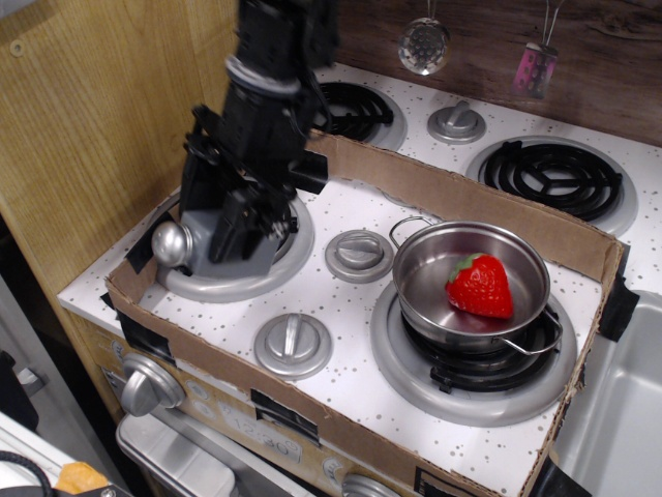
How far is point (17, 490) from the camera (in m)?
0.266
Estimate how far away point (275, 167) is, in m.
0.347
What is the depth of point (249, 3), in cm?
30.9
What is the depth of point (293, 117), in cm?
34.4
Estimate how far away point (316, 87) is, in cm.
34.5
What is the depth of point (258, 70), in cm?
32.0
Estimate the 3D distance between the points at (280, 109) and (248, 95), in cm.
1.9
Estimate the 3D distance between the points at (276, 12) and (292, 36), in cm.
1.3
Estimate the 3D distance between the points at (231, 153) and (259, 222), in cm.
4.0
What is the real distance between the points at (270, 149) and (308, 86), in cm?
4.0
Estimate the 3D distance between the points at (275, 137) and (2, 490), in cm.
21.1
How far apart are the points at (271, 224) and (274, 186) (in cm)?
2.0
